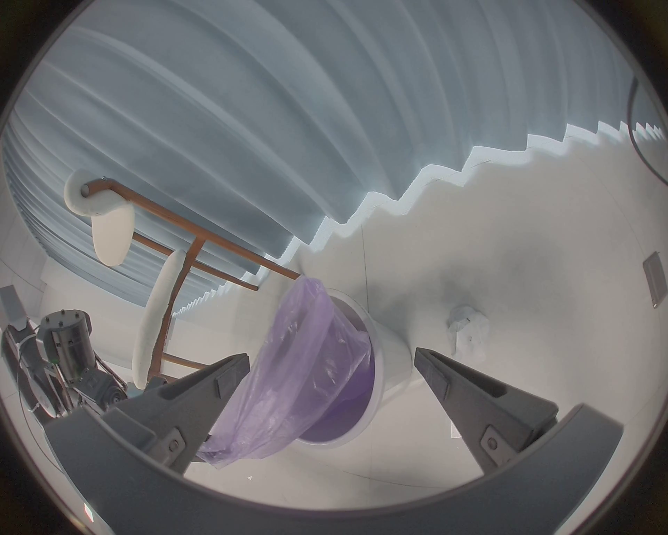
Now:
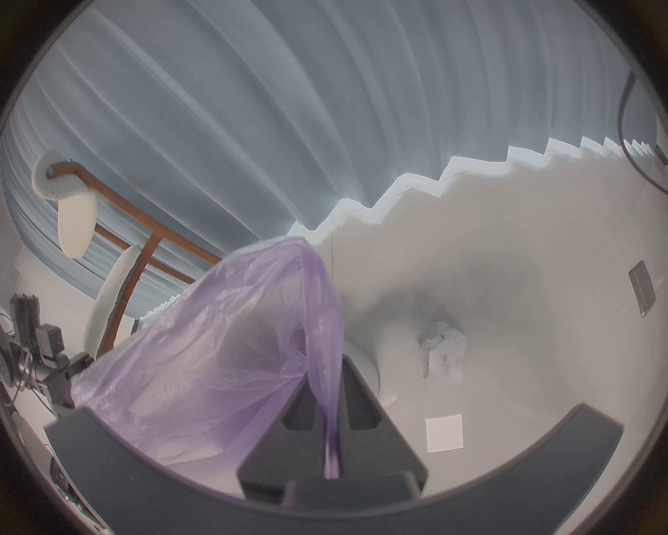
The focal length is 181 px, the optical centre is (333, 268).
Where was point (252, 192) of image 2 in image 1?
[283, 191]
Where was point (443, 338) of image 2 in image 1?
[469, 320]
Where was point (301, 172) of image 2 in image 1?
[330, 171]
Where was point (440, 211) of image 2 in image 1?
[464, 202]
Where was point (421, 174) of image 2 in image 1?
[444, 165]
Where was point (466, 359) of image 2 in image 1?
[489, 340]
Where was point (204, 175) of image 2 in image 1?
[238, 179]
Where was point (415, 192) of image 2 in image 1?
[439, 183]
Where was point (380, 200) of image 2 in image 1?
[406, 192]
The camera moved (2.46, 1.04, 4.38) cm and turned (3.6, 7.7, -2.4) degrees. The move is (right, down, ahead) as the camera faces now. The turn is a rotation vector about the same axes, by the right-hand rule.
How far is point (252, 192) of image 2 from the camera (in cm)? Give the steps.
Same point in image 1: (283, 191)
Lens distortion: too large to triangulate
Depth ≈ 52.5 cm
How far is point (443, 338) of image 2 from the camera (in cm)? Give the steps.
Same point in image 1: (469, 320)
Lens distortion: too large to triangulate
Depth ≈ 24.6 cm
